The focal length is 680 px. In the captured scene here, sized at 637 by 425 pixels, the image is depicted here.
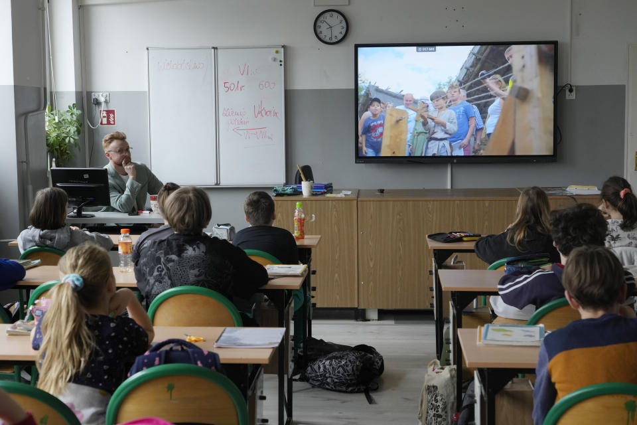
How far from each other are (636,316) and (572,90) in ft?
16.4

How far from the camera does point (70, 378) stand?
188 cm

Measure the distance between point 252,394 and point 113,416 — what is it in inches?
25.0

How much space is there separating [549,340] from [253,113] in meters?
5.49

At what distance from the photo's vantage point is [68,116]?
6750 mm

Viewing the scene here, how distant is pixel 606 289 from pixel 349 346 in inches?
112

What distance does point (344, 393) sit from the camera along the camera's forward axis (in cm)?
377

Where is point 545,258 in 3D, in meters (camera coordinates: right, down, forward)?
(1.05, 0.21, 3.16)

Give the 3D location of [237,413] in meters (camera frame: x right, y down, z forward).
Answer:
(-0.21, 0.53, 1.81)

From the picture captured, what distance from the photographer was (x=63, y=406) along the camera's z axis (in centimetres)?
162

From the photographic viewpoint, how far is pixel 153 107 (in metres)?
7.08

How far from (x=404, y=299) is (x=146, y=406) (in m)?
3.77

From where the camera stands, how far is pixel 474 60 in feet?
22.2

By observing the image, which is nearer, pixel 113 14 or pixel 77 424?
pixel 77 424

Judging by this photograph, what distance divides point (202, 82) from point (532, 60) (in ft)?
10.9

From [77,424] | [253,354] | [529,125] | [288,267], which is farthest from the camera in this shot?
[529,125]

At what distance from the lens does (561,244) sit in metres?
2.57

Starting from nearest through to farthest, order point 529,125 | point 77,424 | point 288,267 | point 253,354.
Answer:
point 77,424 → point 253,354 → point 288,267 → point 529,125

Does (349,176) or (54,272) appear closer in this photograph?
(54,272)

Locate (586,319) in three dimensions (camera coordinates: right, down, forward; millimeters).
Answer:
(721, 287, 1838)

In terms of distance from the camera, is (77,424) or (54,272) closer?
(77,424)

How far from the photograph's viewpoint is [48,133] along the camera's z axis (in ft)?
21.4

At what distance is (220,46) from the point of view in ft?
22.9
